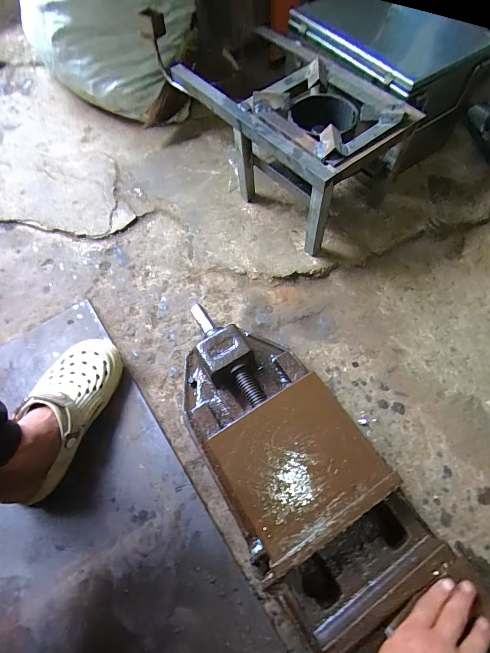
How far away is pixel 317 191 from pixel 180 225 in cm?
35.4

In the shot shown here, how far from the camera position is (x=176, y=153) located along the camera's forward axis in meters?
0.894

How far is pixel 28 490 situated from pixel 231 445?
30.7 centimetres

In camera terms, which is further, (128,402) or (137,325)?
(137,325)

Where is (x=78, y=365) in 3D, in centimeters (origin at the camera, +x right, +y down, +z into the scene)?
(-28.1, 6.6, 56.6)

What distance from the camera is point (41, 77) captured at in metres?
1.156

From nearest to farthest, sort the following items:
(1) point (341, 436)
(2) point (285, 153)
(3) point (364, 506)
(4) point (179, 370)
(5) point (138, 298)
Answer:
(3) point (364, 506)
(1) point (341, 436)
(2) point (285, 153)
(4) point (179, 370)
(5) point (138, 298)

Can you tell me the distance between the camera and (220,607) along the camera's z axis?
1.462ft

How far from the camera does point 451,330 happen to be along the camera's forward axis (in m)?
0.632

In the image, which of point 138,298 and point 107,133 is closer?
point 138,298

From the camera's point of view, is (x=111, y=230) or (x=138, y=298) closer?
(x=138, y=298)

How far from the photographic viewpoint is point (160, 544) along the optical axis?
0.483m

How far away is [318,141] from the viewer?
0.546 m

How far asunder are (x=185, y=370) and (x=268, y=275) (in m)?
0.260

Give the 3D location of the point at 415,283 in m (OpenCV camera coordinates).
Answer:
(0.347, -0.088, 0.683)

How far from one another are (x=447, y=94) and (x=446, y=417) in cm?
60.7

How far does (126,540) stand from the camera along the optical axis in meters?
0.489

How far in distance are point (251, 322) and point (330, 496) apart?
34.3 centimetres

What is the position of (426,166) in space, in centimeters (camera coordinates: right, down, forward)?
(43.7, -38.6, 80.6)

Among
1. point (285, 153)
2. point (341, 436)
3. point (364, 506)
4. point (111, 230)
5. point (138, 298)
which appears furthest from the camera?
point (111, 230)

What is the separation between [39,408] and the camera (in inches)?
19.66

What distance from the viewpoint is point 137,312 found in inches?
26.88

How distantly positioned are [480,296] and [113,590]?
0.804 metres
